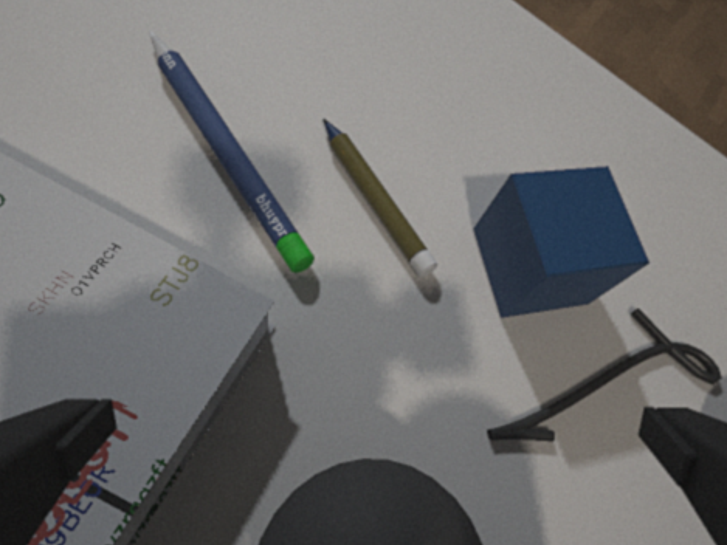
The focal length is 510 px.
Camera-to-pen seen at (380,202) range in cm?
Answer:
about 22.4 centimeters
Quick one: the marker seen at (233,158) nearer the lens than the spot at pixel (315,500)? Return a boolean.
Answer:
false
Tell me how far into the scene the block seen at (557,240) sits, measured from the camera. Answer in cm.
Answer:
about 18.6 centimeters
